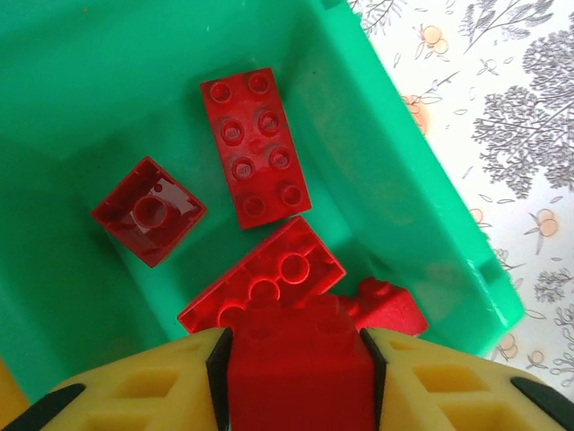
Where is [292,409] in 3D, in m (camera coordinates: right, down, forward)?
(0.001, 0.039, 0.071)

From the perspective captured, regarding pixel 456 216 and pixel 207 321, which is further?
pixel 207 321

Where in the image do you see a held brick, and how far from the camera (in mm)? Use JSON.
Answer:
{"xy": [300, 382], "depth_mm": 70}

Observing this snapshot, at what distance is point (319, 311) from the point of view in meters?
0.09

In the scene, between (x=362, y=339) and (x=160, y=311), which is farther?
(x=160, y=311)

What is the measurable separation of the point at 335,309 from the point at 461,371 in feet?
0.10

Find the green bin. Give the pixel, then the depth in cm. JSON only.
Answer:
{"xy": [421, 242], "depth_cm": 11.5}

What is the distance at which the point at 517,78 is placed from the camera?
0.19m

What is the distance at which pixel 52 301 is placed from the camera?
95mm

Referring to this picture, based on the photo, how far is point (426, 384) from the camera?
7.0 centimetres

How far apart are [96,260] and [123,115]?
0.06 m

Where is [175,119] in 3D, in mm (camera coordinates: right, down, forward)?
(-53, -44, 160)

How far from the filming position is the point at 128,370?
69mm

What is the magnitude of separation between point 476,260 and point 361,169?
0.05m

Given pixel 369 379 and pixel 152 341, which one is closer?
pixel 369 379

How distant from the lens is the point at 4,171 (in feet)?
0.34

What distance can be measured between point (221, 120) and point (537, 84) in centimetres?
17.4

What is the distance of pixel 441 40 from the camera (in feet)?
0.60

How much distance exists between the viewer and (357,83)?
97 mm
